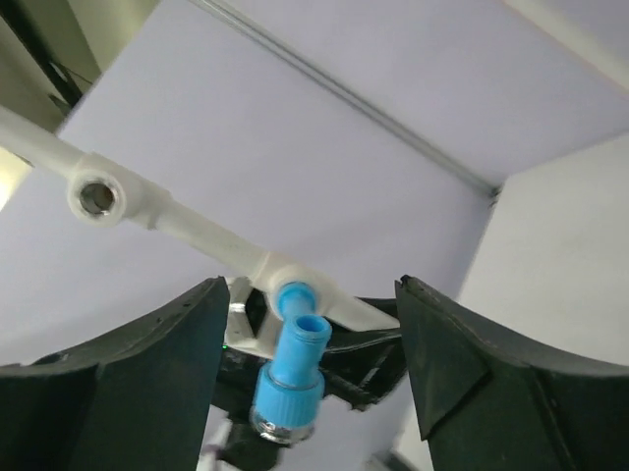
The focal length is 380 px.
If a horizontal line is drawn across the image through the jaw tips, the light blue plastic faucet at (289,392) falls below it.
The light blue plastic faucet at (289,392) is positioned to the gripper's left.
